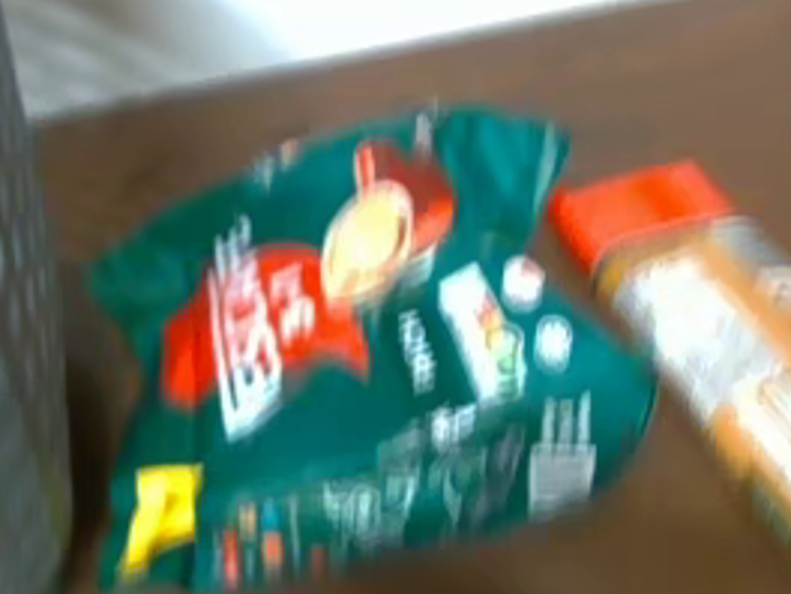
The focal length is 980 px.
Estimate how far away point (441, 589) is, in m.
0.37
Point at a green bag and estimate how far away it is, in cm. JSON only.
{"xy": [396, 406], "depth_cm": 33.9}
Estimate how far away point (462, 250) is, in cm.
36.6
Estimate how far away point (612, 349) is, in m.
0.34
